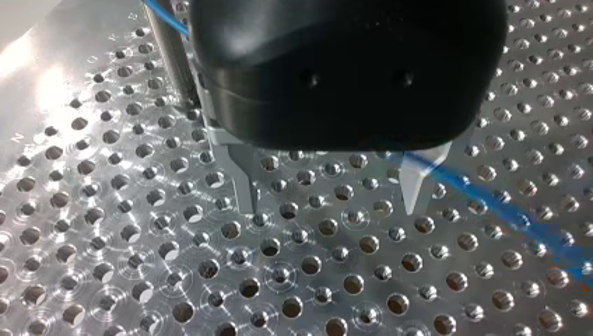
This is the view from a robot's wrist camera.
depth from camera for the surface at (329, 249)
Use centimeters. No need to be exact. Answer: Looking through the camera, the surface at (329, 249) is about 19 centimetres away.
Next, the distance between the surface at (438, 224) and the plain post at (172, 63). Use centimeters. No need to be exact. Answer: The plain post at (172, 63) lies at a distance from the surface at (438, 224) of about 15 centimetres.
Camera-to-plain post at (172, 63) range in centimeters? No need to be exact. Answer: From where the picture was taken, the plain post at (172, 63) is about 21 centimetres away.
